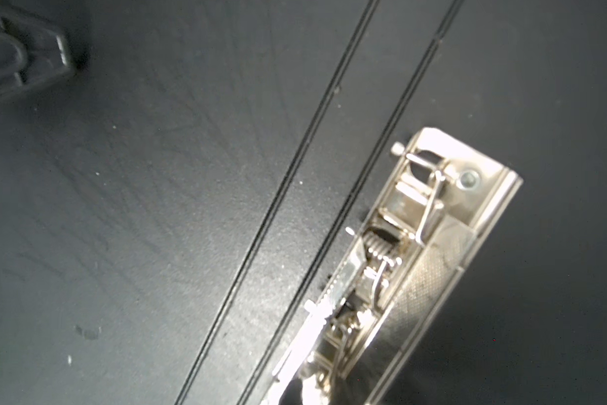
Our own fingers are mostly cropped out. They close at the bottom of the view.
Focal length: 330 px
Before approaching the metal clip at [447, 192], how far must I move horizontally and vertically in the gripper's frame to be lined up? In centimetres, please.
Right by 3.6 cm, then up by 5.1 cm.

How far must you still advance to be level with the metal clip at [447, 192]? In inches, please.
0.7 in.

